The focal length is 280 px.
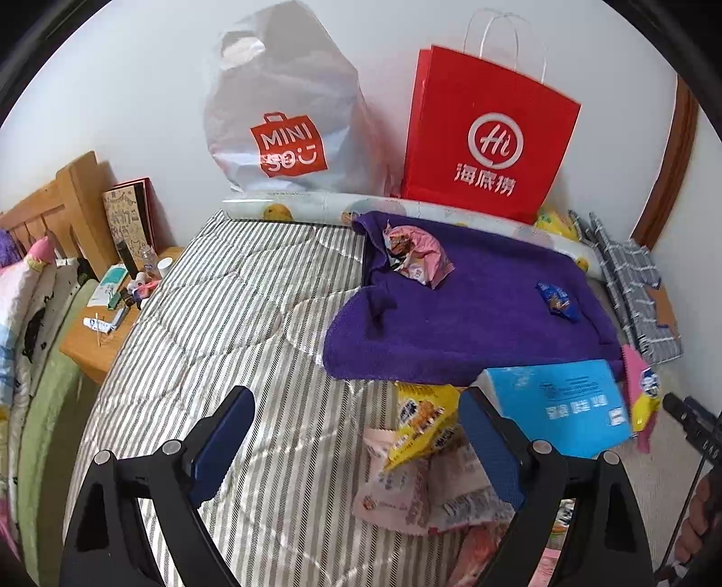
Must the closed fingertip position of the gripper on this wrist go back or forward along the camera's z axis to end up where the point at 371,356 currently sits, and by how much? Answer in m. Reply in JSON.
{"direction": "forward", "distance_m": 0.076}

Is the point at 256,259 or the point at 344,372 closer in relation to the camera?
the point at 344,372

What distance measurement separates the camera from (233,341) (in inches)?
9.40

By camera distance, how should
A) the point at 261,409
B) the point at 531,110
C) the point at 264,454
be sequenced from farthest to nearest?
the point at 531,110 > the point at 261,409 > the point at 264,454

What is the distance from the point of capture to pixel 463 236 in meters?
0.34

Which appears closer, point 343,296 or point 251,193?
point 343,296

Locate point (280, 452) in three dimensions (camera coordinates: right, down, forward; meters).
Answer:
(-0.056, 0.101, 0.180)

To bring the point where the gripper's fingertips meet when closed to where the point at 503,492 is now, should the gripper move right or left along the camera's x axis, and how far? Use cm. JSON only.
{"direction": "right", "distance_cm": 4.6}

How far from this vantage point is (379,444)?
0.18 metres

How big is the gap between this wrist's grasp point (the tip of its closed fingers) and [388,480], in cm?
7.7

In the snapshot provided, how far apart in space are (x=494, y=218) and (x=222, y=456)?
414 millimetres

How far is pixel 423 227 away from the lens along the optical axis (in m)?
0.34

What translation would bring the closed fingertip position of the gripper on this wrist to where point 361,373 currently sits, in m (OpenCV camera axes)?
(0.004, 0.012, 0.087)

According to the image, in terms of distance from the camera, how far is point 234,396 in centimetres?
9.4

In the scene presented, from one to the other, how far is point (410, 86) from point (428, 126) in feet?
0.42

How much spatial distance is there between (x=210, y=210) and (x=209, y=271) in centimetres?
34.7

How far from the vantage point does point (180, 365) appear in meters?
0.21

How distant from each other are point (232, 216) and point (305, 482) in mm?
351

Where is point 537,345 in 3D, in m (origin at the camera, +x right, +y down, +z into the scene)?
(0.199, 0.035, 0.258)

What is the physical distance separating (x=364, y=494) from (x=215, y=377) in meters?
0.15

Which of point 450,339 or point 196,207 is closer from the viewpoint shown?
point 450,339

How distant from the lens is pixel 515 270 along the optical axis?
33.9 cm

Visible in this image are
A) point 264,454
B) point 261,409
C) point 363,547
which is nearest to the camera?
point 363,547

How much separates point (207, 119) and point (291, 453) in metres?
0.41

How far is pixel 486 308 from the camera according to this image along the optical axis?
28.9cm

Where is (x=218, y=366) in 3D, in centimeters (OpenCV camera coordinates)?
(-12.2, 4.6, 22.0)

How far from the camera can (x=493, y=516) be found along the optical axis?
0.11 meters
